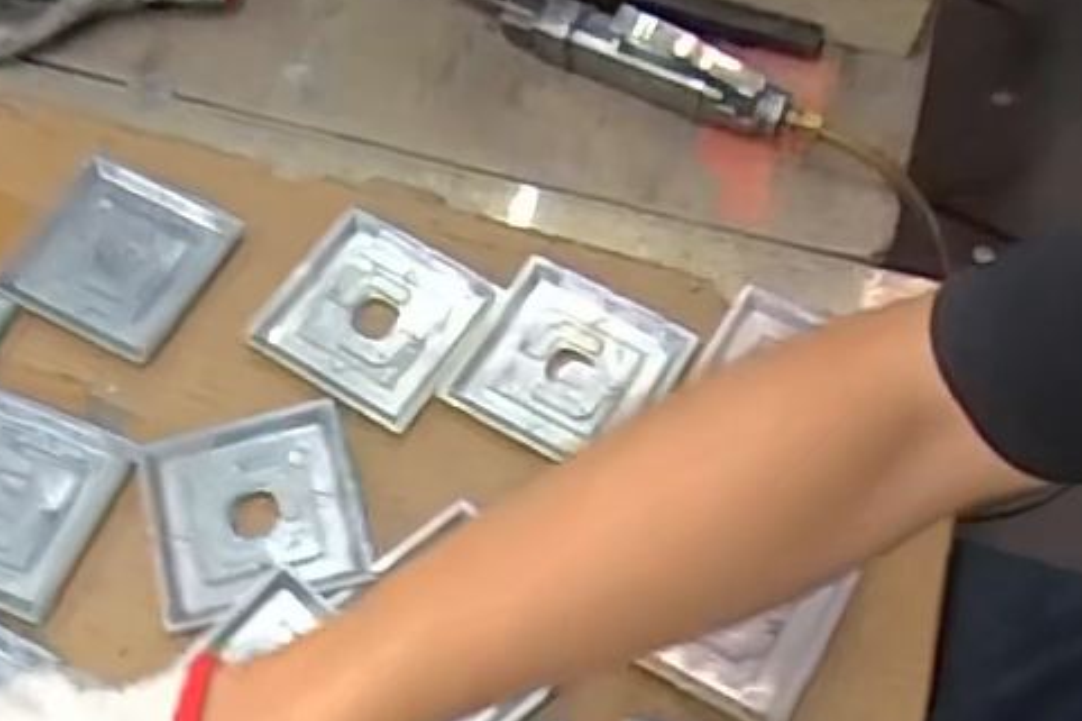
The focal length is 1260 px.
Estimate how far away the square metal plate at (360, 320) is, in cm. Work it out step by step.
Endpoints: (297, 266), (454, 362)
True size: about 8.8 cm
Size in pixels = sqrt((454 - 297)^2 + (362 - 266)^2) = 184 px
Distance from the camera = focal length * true size / size in pixels = 1260 * 8.8 / 184 = 60.3 cm
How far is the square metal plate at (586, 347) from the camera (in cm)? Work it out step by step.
Endpoints: (498, 304), (662, 396)
True size: about 8.8 cm
Size in pixels = sqrt((662 - 498)^2 + (396 - 304)^2) = 188 px
Distance from the camera = focal length * true size / size in pixels = 1260 * 8.8 / 188 = 59.0 cm
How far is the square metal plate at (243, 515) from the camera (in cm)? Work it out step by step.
Endpoints: (155, 546), (362, 490)
True size: about 9.4 cm
Size in pixels = sqrt((362 - 155)^2 + (546 - 490)^2) = 214 px
Distance from the camera = focal length * true size / size in pixels = 1260 * 9.4 / 214 = 55.3 cm
